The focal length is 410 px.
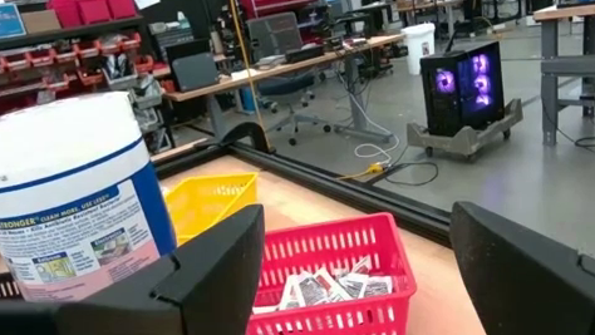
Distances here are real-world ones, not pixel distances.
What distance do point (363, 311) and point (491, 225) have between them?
9.09 inches

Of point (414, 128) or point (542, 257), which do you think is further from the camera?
point (414, 128)

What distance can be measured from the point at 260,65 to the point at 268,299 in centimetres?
227.3

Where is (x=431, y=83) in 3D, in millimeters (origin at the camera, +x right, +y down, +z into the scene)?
(869, -546, 2577)

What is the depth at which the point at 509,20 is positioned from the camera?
4167 mm

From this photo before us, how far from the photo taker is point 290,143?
338.6 centimetres

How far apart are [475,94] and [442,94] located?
218mm

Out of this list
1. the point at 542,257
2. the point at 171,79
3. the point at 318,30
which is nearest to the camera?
the point at 542,257

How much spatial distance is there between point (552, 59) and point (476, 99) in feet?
2.15

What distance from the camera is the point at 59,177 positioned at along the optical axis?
22.5 centimetres

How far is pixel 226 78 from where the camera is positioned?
7.823 feet

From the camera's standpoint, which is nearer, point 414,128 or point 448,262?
point 448,262

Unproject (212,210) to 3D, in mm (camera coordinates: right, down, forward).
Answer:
(-116, 58, 572)

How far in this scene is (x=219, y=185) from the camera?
0.57 metres

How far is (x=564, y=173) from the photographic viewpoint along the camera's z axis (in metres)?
2.03

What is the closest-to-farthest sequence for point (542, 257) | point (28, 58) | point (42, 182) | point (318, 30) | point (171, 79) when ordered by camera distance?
point (542, 257), point (42, 182), point (28, 58), point (171, 79), point (318, 30)

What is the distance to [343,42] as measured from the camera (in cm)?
282.1

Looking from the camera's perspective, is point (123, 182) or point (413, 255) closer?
point (123, 182)

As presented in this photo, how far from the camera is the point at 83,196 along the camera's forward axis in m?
0.23

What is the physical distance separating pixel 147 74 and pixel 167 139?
436 millimetres

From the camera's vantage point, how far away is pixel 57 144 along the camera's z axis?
22.4cm

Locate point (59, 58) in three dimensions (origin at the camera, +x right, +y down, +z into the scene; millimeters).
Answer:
(-1043, -481, 1802)

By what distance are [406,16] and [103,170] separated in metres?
4.88
